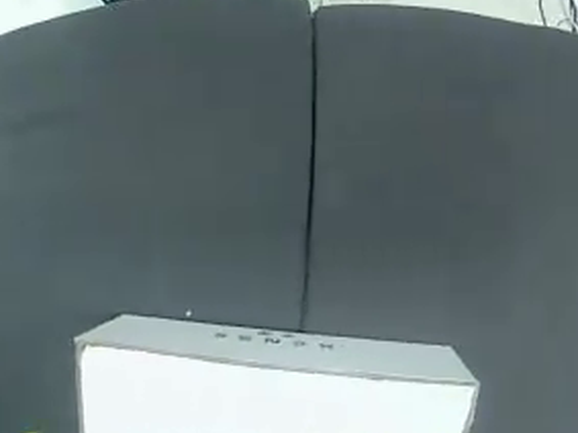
range to the spot at pixel (393, 72):
432mm
range to the spot at pixel (94, 107):
472mm
range to the spot at pixel (82, 205):
473mm
range to the spot at pixel (242, 56):
452mm
